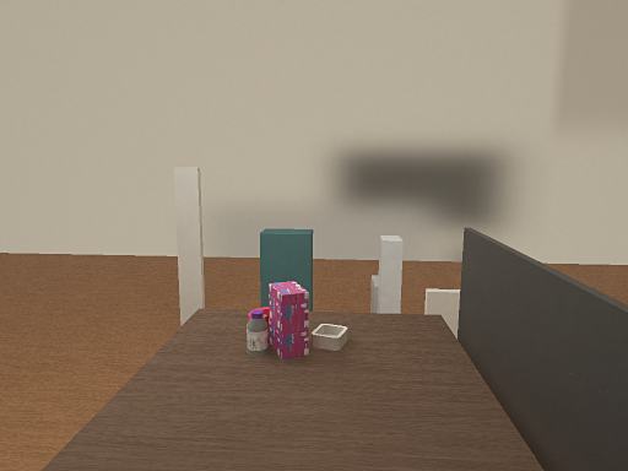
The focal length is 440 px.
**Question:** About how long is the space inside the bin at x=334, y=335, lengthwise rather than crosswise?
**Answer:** 6.9cm

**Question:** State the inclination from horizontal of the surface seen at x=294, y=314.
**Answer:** 90°

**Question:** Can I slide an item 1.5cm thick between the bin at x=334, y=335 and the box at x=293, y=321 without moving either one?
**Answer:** Yes

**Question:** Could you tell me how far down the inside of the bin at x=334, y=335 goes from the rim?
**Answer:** 2.5cm

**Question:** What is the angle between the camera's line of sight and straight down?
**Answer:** 81°

